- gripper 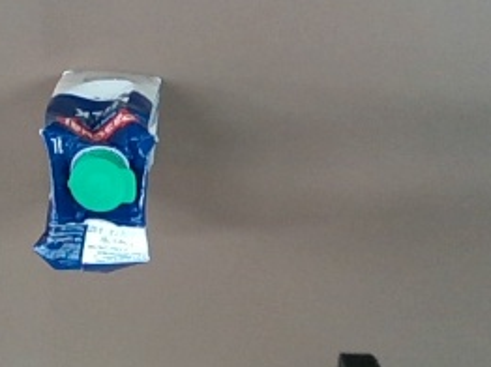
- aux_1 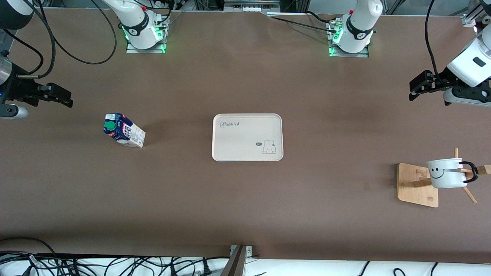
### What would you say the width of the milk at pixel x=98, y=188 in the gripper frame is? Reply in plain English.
roughly 52 mm

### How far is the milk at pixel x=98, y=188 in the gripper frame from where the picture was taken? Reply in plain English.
The depth is 374 mm.

